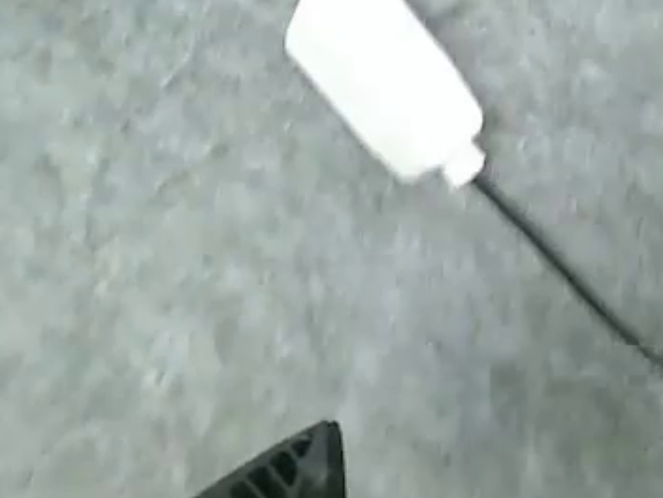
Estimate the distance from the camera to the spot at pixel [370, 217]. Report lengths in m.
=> 0.222 m
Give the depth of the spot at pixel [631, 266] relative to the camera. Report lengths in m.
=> 0.234 m
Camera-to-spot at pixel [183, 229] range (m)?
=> 0.212 m
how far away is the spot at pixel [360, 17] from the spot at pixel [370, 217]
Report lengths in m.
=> 0.049 m
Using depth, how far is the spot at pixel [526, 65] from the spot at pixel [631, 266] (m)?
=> 0.063 m
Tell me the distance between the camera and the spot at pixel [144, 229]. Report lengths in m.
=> 0.210 m
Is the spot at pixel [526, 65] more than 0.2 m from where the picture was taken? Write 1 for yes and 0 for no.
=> 1
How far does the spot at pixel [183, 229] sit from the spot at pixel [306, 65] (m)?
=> 0.052 m
